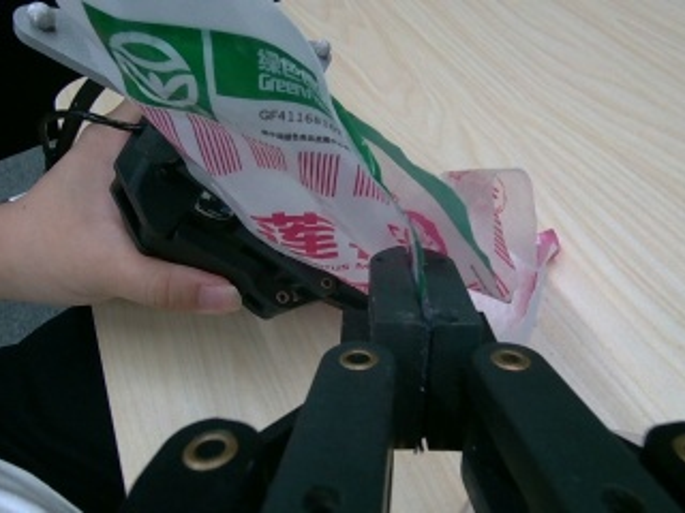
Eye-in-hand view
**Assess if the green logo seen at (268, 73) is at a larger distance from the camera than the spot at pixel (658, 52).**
no

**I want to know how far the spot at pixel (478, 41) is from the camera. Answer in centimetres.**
Estimated at 35.3 cm.

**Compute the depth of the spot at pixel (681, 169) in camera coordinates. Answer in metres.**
It's roughly 0.261 m from the lens.

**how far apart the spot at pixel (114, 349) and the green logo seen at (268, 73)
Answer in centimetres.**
Approximately 21.3 cm.

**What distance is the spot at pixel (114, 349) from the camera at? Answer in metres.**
About 0.259 m from the camera.

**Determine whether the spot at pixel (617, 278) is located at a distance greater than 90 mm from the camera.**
yes

